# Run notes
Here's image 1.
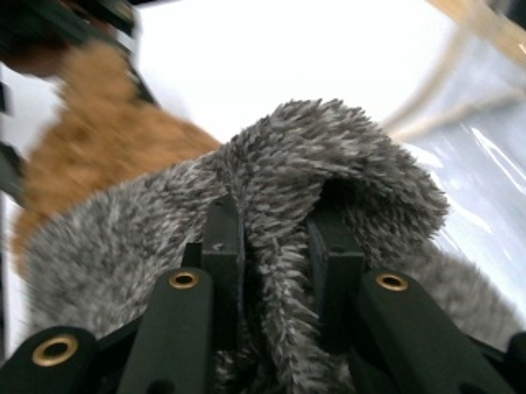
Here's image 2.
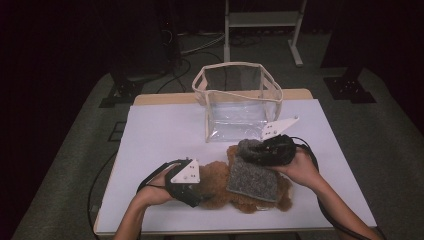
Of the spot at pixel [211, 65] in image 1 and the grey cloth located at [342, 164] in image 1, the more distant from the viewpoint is the spot at pixel [211, 65] in image 1.
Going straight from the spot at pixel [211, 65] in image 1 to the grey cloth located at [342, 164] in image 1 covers 33.7 cm.
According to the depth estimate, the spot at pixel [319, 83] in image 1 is 37.0 cm from the camera.
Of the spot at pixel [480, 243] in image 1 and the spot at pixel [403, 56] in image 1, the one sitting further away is the spot at pixel [403, 56] in image 1.
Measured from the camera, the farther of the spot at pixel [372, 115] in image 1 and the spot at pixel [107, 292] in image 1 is the spot at pixel [372, 115] in image 1.
